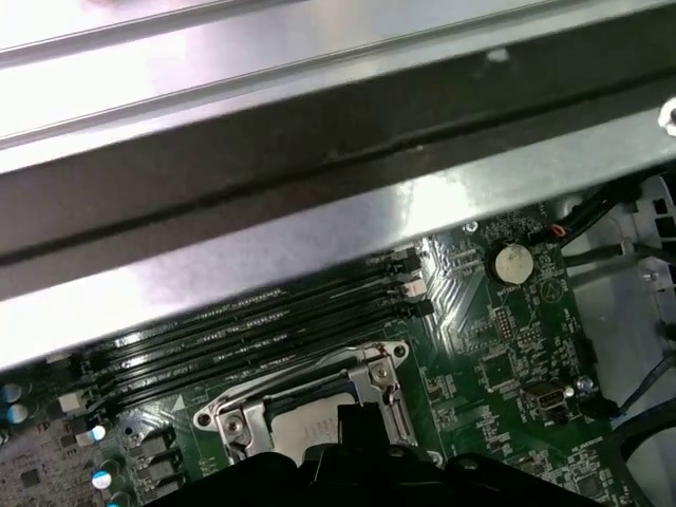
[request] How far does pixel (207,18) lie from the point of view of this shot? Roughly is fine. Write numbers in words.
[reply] Twenty-one centimetres.
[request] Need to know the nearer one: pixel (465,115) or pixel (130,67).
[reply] Pixel (465,115).
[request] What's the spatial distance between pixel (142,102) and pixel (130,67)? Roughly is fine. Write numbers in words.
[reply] Two centimetres.
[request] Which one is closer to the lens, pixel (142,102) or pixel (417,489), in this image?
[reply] Pixel (417,489).
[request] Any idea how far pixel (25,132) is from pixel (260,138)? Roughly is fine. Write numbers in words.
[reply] Twenty-two centimetres.
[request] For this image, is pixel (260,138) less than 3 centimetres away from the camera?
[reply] No.
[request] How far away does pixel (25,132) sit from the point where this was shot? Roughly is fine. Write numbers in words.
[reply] Twenty centimetres.
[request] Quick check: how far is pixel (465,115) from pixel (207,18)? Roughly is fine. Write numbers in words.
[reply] Twenty-one centimetres.
